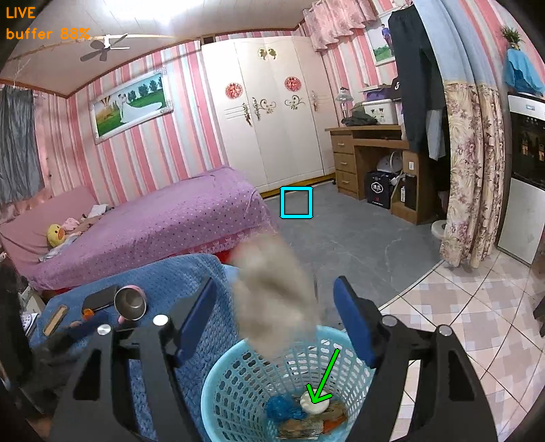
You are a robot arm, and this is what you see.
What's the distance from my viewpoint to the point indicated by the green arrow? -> ~30cm.
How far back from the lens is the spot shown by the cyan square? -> ~228cm.
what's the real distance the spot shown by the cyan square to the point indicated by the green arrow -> ~207cm.
